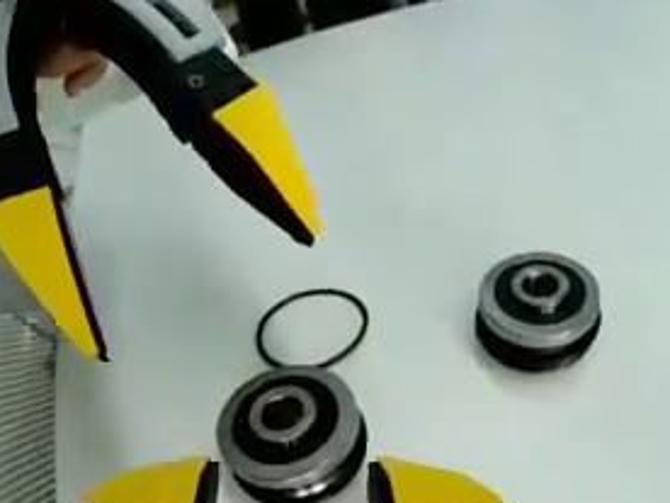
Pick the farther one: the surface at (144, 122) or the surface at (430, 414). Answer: surface at (144, 122)
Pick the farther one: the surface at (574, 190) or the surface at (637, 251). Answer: surface at (574, 190)
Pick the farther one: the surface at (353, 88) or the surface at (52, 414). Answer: surface at (353, 88)
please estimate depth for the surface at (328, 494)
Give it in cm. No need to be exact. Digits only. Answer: 13
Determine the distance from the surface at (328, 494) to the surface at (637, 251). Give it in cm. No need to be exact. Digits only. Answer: 15
